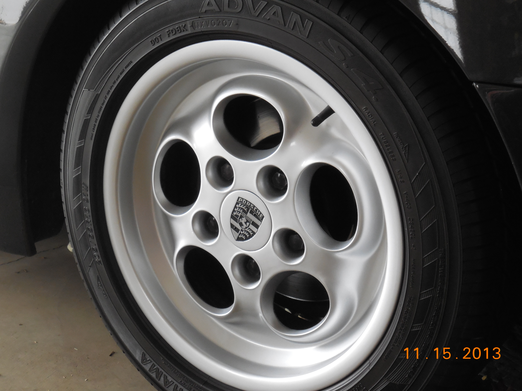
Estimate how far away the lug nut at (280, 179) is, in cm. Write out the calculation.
Edges: (279, 170), (279, 190)
True size ≈ 2.4 cm
Apparent size = 190 - 170 = 20 px
Focal length ≈ 950 px
Depth = focal length * true size / apparent size = 950 * 2.4 / 20 = 114.0 cm
